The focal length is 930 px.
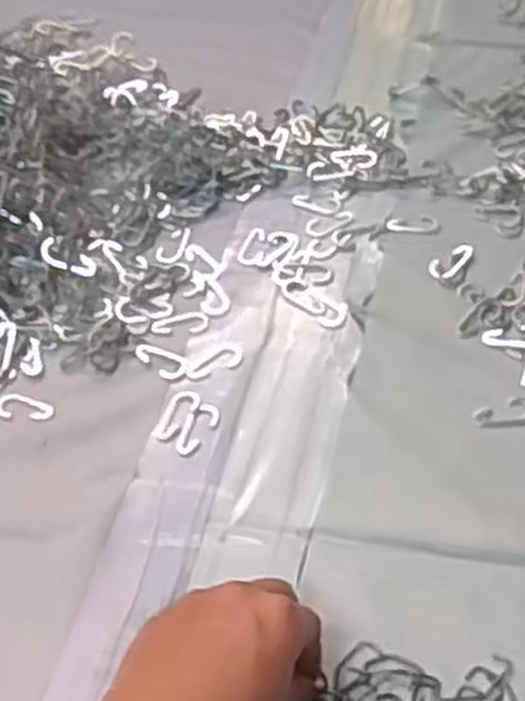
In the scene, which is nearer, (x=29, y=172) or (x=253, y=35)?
(x=29, y=172)

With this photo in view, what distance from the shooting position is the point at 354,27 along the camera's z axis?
0.866 m

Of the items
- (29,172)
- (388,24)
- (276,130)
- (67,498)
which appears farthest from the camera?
(388,24)

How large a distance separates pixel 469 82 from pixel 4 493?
1.662 ft

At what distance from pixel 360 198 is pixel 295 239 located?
0.214 ft

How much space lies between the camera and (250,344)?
0.607m

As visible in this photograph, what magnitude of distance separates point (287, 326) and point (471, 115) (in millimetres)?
272

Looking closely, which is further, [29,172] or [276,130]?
[276,130]

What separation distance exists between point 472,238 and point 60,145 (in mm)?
320

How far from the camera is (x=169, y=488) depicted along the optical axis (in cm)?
54.0

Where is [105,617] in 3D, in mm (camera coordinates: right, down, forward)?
(-81, 139, 487)

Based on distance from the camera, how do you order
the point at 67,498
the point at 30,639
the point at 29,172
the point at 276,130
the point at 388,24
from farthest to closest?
the point at 388,24
the point at 276,130
the point at 29,172
the point at 67,498
the point at 30,639

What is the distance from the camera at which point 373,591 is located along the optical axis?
48.1 centimetres

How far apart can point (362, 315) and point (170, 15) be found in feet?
1.425

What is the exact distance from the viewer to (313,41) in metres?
0.858

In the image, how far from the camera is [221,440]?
559 millimetres

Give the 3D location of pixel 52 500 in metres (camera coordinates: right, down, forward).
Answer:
(-0.119, 0.087, 0.543)

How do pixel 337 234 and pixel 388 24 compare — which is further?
pixel 388 24

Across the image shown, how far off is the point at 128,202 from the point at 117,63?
0.683 feet

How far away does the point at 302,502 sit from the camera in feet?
1.719

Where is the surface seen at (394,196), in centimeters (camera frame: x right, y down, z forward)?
(9.9, -11.5, 69.6)

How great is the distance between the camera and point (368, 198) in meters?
0.697

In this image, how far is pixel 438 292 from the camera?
622 mm
